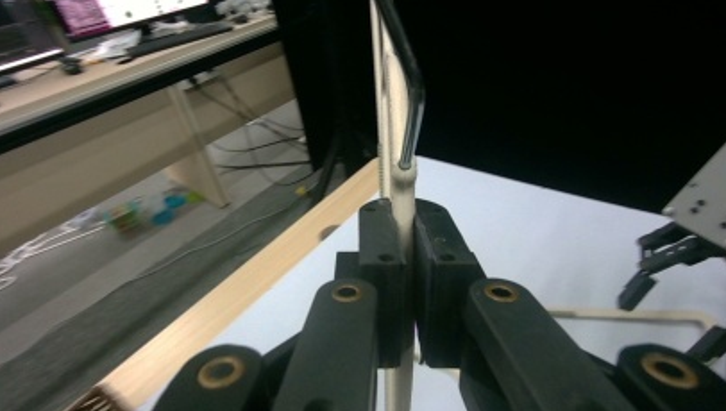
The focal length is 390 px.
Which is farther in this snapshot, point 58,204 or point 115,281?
point 115,281

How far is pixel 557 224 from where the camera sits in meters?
0.568

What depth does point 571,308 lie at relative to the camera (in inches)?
18.04

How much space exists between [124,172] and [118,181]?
39 millimetres

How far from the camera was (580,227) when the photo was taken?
557 mm

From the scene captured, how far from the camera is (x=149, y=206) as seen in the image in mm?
1919

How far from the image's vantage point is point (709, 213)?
28.7 centimetres

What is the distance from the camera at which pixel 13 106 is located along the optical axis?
3.631 ft

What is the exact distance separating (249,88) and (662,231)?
5.376ft

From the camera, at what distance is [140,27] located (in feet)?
5.286

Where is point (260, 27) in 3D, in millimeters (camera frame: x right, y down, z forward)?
(-341, -591, 1284)

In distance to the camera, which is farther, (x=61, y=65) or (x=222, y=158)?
(x=222, y=158)

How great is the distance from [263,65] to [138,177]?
697 millimetres

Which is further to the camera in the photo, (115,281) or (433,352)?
(115,281)

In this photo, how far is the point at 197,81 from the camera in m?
1.530

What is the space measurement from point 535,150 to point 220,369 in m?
1.068

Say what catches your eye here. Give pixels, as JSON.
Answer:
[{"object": "metal hook", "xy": [412, 97]}]

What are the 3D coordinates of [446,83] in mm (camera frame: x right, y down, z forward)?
(232, -342, 1076)
